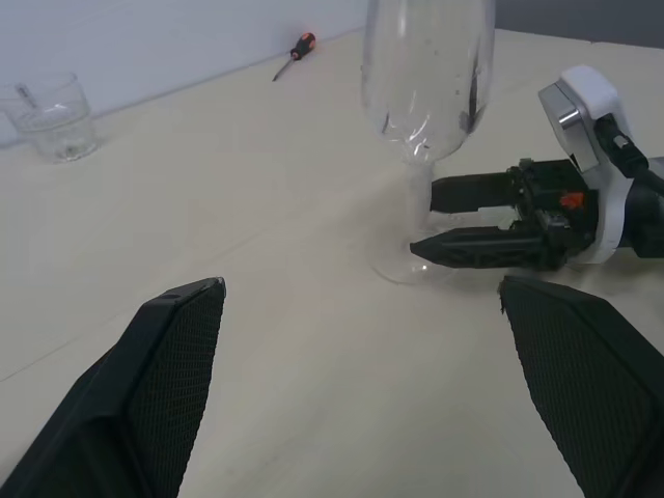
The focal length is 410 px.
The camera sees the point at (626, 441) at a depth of 62 mm.
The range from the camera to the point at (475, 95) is 193 mm.
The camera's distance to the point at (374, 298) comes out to 263 mm.
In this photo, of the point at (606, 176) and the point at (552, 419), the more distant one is the point at (606, 176).
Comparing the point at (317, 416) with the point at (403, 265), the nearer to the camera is the point at (317, 416).
